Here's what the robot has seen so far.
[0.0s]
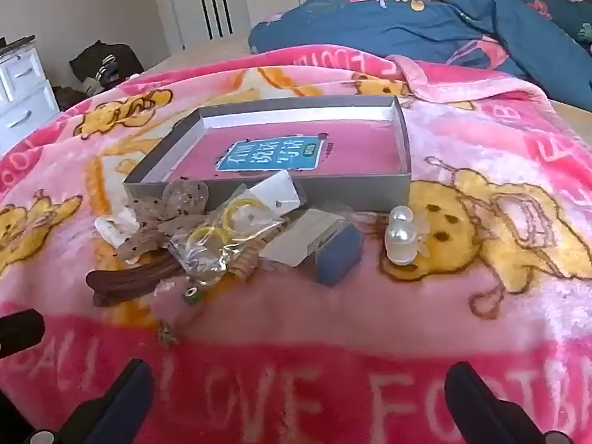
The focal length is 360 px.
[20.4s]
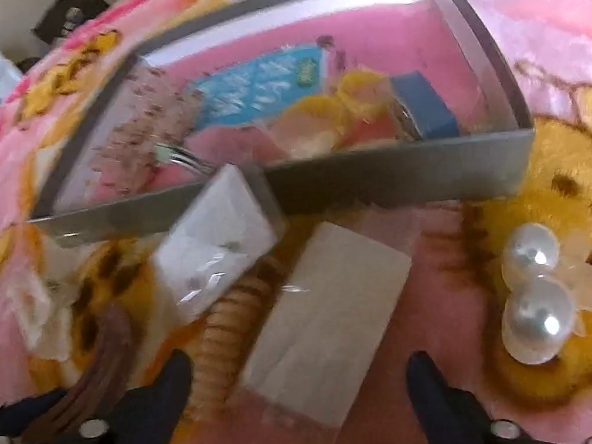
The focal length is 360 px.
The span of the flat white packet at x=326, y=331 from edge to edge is 0.04 meters.
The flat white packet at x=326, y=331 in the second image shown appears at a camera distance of 0.12 meters.
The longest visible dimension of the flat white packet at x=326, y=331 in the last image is 0.07 meters.
